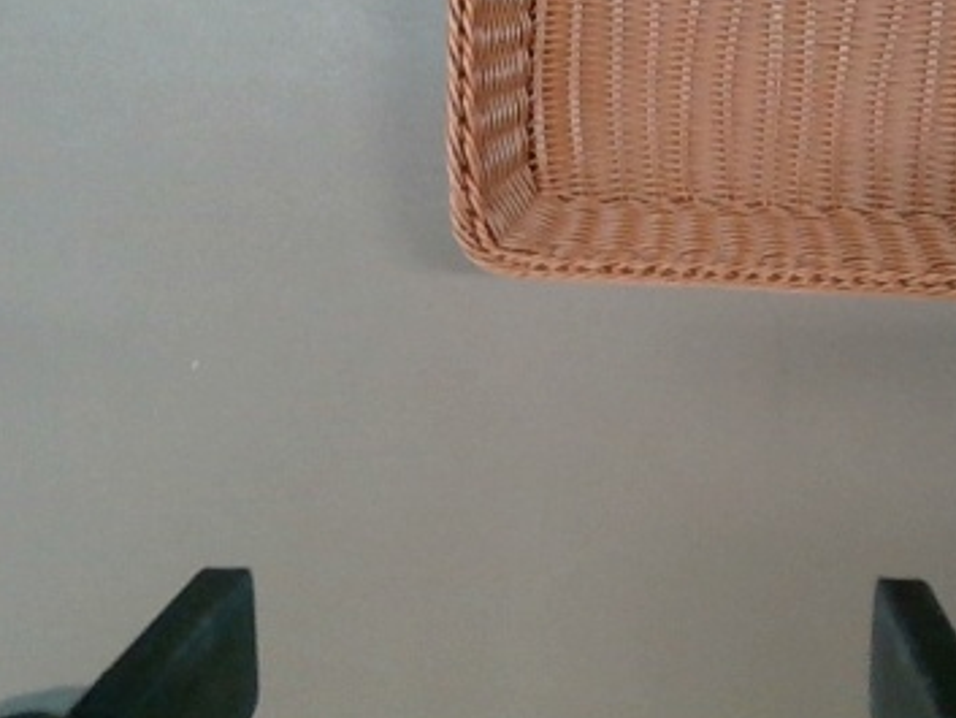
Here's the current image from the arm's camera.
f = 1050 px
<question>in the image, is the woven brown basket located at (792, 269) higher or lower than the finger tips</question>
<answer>The woven brown basket located at (792, 269) is higher in the image.</answer>
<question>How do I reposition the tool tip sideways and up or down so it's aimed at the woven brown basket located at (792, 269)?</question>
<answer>3.7 in to the right and 0.5 in up, roughly.</answer>
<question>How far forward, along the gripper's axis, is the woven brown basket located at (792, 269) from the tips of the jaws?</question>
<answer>About 15.7 in along the axis.</answer>
